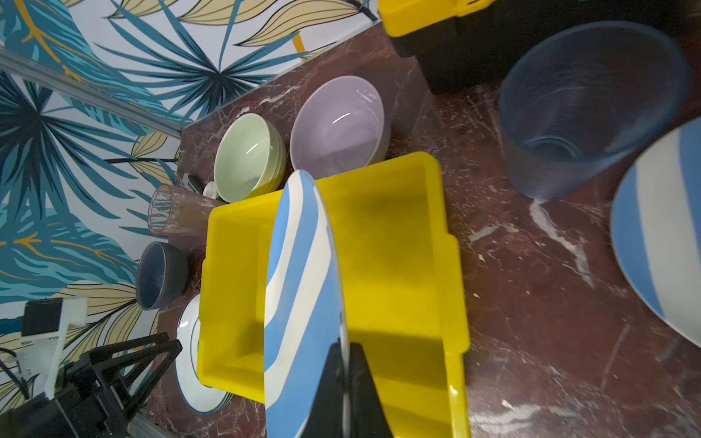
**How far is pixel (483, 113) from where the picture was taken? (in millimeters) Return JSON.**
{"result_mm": 308}

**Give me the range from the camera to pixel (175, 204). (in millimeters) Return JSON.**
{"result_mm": 410}

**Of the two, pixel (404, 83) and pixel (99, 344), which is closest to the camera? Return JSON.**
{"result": "pixel (404, 83)"}

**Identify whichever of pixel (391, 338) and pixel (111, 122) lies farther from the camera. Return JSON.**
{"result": "pixel (111, 122)"}

